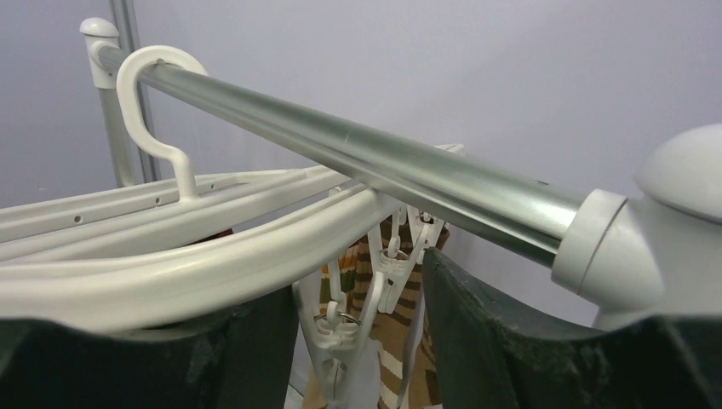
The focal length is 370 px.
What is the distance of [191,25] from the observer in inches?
23.70

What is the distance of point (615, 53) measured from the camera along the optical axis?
0.963ft

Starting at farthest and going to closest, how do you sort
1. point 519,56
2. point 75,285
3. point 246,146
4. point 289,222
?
1. point 246,146
2. point 519,56
3. point 289,222
4. point 75,285

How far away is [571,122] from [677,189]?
0.928 ft

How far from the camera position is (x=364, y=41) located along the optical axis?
0.424m

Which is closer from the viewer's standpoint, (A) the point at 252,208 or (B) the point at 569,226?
(B) the point at 569,226

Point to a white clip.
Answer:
(352, 333)

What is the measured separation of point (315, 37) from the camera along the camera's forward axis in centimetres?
46.4

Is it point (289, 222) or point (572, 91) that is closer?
point (289, 222)

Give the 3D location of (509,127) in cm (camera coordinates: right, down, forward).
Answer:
(13.9, -7.8, 35.2)

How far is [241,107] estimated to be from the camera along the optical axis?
0.178 meters

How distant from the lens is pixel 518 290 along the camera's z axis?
375 millimetres

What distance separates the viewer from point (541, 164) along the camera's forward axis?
1.123 feet

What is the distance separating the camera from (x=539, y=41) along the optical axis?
0.322m

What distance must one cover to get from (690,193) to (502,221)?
37 millimetres

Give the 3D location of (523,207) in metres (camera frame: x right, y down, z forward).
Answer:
(0.039, 0.000, 0.091)

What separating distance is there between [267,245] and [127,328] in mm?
36

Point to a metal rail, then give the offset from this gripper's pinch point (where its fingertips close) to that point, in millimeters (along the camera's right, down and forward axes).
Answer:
(358, 153), offset (-1, -37, -21)

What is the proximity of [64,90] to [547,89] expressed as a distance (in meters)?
0.805
